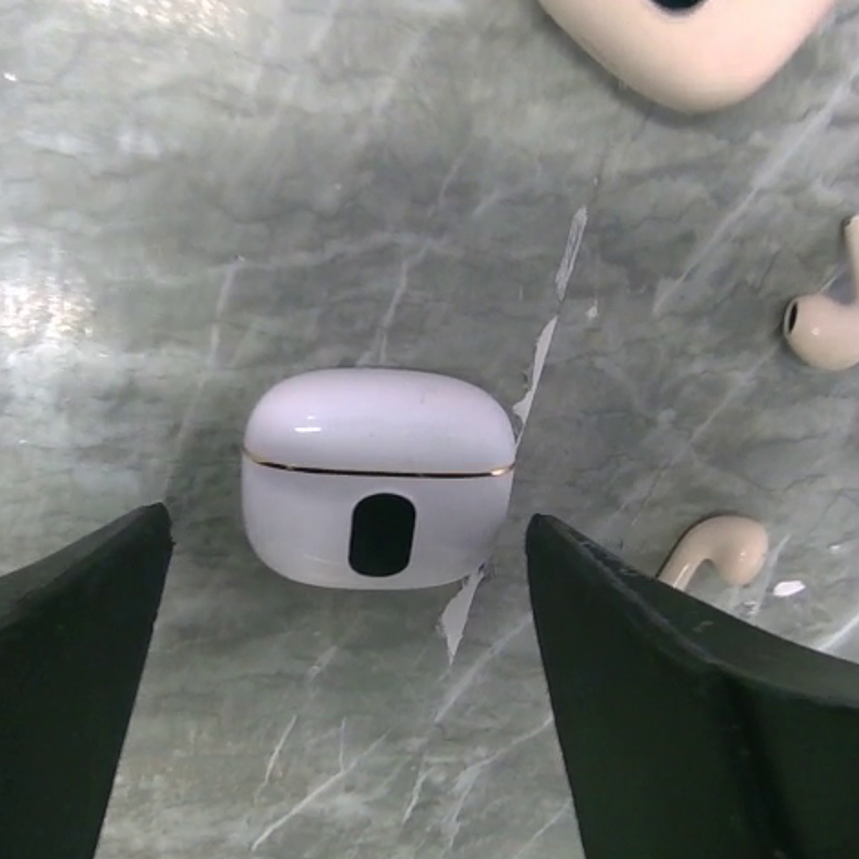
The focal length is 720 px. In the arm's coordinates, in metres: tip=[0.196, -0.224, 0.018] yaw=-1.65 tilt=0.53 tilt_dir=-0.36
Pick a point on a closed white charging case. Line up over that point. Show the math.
Closed white charging case: pixel (377, 477)
Going straight down, the gripper lands at: (346, 526)
Gap right in the image: about 0.005 m
Gap up in the image: about 0.016 m
Image right, in the arm's axes = (cos(yaw), sin(yaw)) = (cos(-1.65), sin(-1.65)) = (-0.079, -0.997)
Image up, in the arm's axes = (-sin(yaw), cos(yaw)) = (0.997, -0.079)
Move = gap right * image right + gap up * image up = 0.005 * (-0.079, -0.997) + 0.016 * (0.997, -0.079) = (0.016, -0.006) m
New position = tip + move = (0.196, -0.224) + (0.016, -0.006) = (0.212, -0.230) m
Distance to move = sqrt(0.016^2 + (-0.006)^2) = 0.017 m
Lined up to begin with (within 0.02 m)? 0.017 < 0.02, so yes
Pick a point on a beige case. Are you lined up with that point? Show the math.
Beige case: pixel (688, 37)
Going straight down, the gripper lands at: (346, 526)
Gap right in the image: about 0.053 m
Gap up in the image: about 0.089 m
Image right, in the arm's axes = (cos(yaw), sin(yaw)) = (cos(-1.65), sin(-1.65)) = (-0.079, -0.997)
Image up, in the arm's axes = (-sin(yaw), cos(yaw)) = (0.997, -0.079)
Move = gap right * image right + gap up * image up = 0.053 * (-0.079, -0.997) + 0.089 * (0.997, -0.079) = (0.085, -0.060) m
New position = tip + move = (0.196, -0.224) + (0.085, -0.060) = (0.281, -0.284) m
Distance to move = sqrt(0.085^2 + (-0.060)^2) = 0.104 m
Lined up (within 0.02 m)? 0.104 >= 0.02, so no
